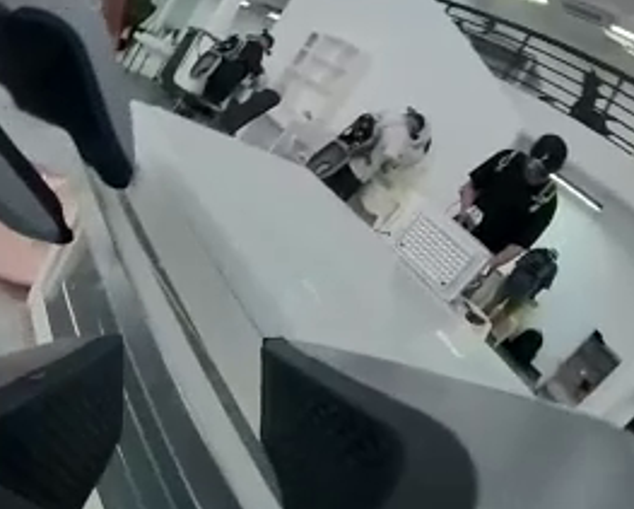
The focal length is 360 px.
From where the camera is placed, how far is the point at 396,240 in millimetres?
1655

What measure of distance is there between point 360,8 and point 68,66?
494.8 cm

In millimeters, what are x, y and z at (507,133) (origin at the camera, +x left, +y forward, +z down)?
(-1824, 3313, -1020)

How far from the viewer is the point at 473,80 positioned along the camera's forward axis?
343.7 cm

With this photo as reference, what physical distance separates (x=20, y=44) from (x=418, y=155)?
148.35 inches

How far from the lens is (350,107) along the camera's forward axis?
4.10m

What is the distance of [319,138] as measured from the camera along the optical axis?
13.970 ft

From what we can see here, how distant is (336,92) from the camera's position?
4185 mm

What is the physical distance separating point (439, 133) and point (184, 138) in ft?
12.38

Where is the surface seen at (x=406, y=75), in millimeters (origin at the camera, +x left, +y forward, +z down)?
(-1059, 3772, -1867)

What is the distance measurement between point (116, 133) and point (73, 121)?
0.092 feet

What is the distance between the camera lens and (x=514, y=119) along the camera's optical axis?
10.760ft

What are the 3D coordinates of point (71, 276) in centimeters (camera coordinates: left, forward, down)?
(21.1, 27.5, 2.9)

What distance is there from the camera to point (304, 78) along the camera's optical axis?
14.480 ft

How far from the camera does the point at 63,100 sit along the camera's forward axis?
0.13 meters

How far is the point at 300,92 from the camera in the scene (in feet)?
14.60

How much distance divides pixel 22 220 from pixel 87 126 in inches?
2.22

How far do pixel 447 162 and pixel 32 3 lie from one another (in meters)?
3.82
